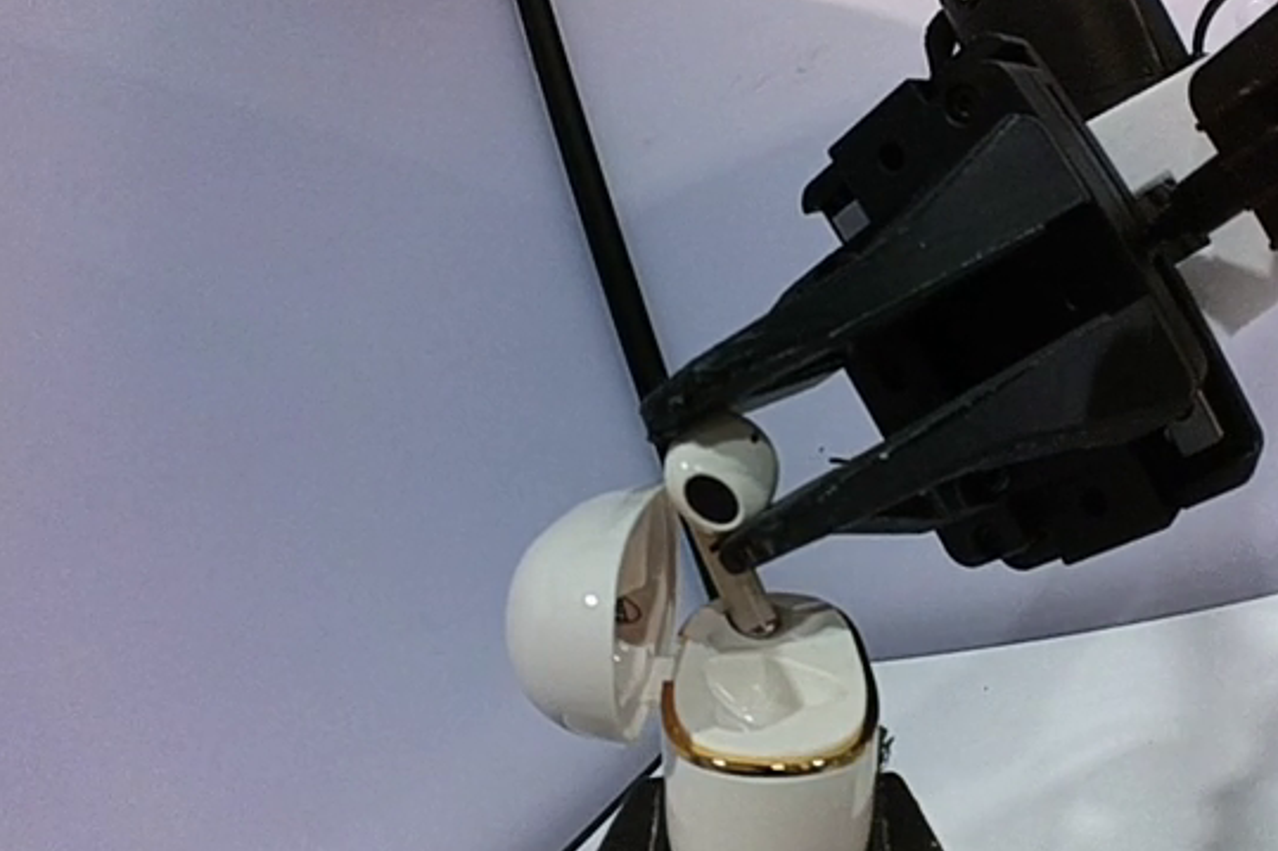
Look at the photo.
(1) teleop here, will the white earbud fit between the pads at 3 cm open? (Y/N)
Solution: Y
